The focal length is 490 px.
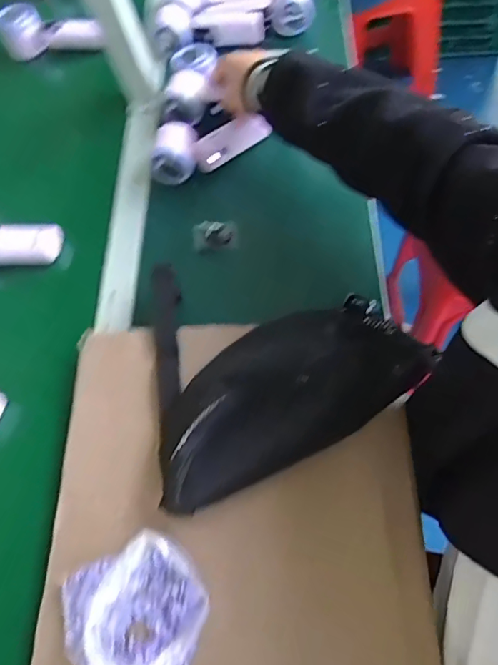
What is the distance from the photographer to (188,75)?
27.39 inches

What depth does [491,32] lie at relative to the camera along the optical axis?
1.706 metres

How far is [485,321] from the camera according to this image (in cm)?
34.3

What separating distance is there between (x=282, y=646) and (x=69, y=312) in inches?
18.62

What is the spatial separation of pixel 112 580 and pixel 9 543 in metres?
0.450

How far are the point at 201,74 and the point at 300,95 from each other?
0.793ft

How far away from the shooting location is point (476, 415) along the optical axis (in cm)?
34.7

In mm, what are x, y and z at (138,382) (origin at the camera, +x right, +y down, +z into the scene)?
(-112, 52, 528)

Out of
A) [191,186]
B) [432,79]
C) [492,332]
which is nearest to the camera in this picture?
[492,332]

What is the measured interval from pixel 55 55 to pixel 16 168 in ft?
0.866

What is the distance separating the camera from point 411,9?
1351 mm

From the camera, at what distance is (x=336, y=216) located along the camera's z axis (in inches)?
29.44

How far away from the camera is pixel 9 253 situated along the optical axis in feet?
2.097

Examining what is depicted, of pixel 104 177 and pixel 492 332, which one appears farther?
pixel 104 177

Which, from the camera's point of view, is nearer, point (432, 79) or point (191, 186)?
point (191, 186)

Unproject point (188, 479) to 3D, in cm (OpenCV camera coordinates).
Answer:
(-5.0, 12.8, 44.0)

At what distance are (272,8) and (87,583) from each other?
0.803m

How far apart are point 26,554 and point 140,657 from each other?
0.466m

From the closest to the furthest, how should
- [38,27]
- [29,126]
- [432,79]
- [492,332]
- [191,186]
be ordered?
1. [492,332]
2. [191,186]
3. [38,27]
4. [29,126]
5. [432,79]

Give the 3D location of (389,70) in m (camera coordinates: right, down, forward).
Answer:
(0.523, -0.976, 1.762)

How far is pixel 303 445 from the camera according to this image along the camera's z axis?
47.0cm

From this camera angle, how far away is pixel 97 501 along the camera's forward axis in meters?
0.494

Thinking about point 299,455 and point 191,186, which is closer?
point 299,455
